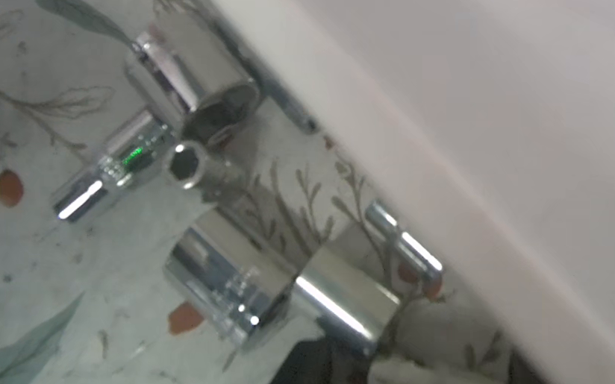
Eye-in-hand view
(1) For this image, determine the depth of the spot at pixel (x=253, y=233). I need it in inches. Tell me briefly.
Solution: Looking through the camera, the spot at pixel (x=253, y=233) is about 4.5 inches away.
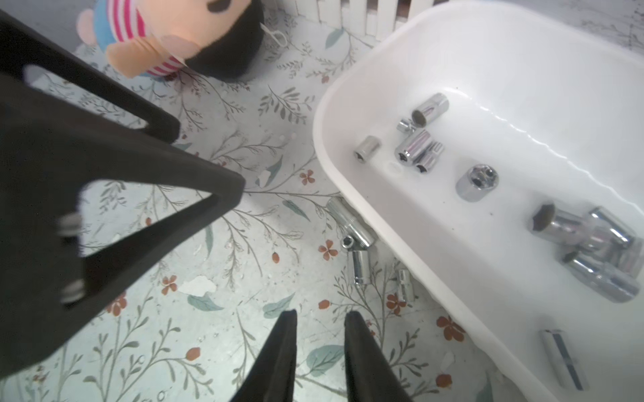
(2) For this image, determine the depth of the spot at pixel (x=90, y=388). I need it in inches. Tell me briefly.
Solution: Looking through the camera, the spot at pixel (x=90, y=388) is about 6.6 inches away.
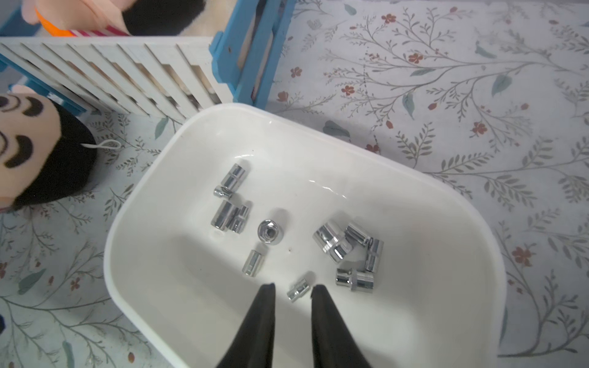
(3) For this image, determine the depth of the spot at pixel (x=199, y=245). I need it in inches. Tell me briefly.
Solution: Looking through the camera, the spot at pixel (x=199, y=245) is about 8.3 inches away.
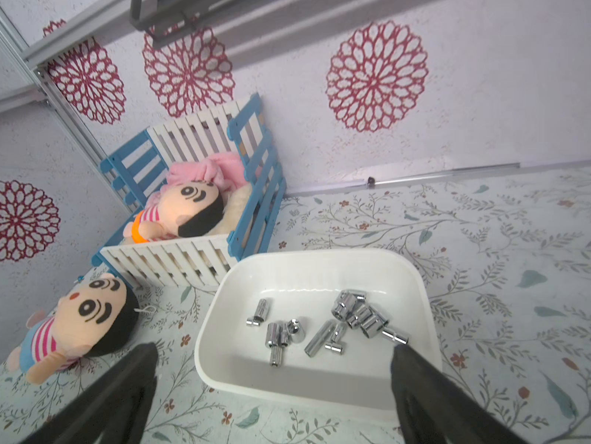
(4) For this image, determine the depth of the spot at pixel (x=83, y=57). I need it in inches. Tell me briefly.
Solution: Looking through the camera, the spot at pixel (x=83, y=57) is about 20.7 inches away.
